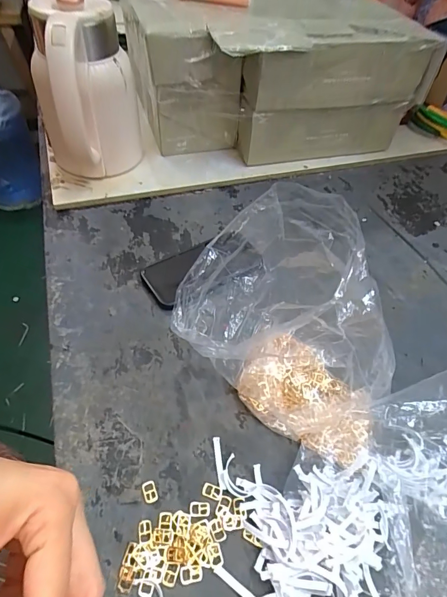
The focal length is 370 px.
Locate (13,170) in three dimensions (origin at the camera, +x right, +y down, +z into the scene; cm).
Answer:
(-89.7, -54.5, 156.6)

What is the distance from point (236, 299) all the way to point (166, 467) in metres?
0.179

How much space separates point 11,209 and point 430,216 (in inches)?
67.16

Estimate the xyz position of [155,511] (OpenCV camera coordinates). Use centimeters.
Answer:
(-6.2, 19.5, 33.7)

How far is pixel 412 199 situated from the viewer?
2.151 feet

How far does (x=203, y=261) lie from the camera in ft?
0.950

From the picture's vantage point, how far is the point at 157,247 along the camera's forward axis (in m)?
0.551

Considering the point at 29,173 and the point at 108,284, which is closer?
the point at 108,284

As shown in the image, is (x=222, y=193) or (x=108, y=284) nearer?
(x=108, y=284)

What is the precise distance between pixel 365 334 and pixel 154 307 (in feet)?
0.959

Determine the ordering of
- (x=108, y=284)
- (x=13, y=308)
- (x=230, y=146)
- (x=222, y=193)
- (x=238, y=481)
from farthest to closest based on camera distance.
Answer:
(x=13, y=308) > (x=230, y=146) > (x=222, y=193) > (x=108, y=284) > (x=238, y=481)

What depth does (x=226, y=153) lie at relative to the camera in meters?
0.700

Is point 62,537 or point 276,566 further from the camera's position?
point 276,566

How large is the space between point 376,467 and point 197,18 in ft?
2.160

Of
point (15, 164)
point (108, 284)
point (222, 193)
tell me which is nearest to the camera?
point (108, 284)

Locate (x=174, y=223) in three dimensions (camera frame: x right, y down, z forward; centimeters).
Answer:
(-7.8, -12.1, 59.0)

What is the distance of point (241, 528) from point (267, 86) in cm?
57.3

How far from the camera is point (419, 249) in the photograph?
582mm

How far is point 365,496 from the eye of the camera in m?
0.346

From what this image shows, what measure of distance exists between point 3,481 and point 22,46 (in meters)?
2.017

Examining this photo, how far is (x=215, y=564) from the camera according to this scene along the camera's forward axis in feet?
1.033

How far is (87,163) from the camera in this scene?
1.856 ft

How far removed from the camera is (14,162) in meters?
1.552
